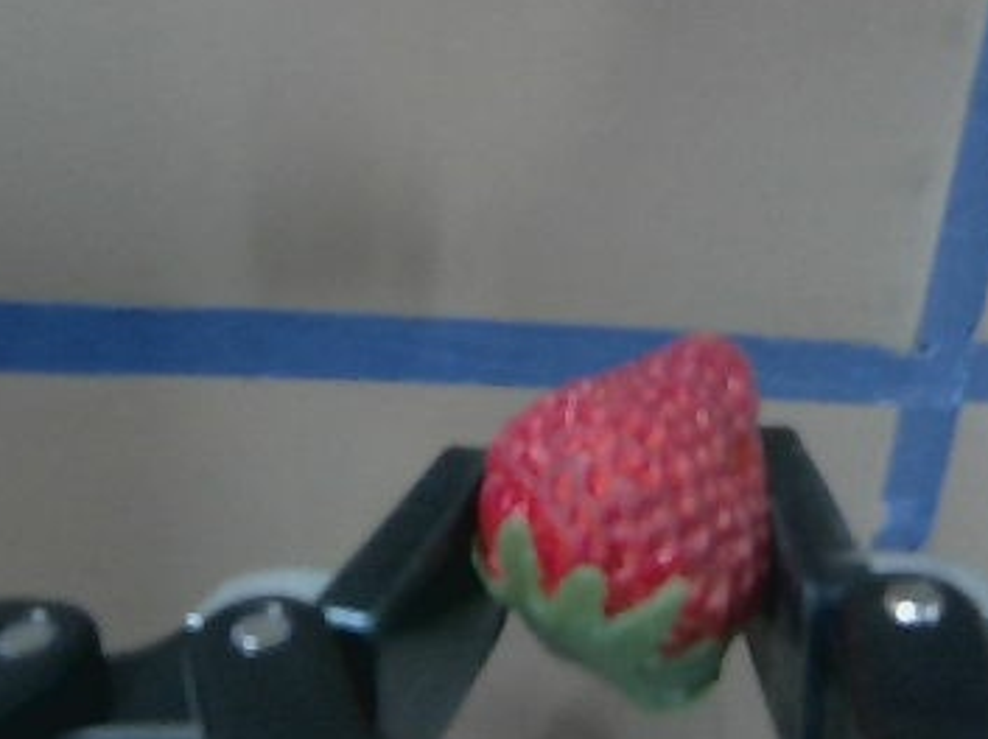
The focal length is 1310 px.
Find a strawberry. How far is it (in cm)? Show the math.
Location: (625, 488)
Edge pixels: (622, 368), (622, 687)
Span in pixels = 687 - 368 = 319 px
True span ≈ 3.3 cm
Distance = focal length · true span / span in pixels = 1310 · 3.3 / 319 = 13.6 cm
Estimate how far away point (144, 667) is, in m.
0.107
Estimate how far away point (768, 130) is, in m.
0.166
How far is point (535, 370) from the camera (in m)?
0.170
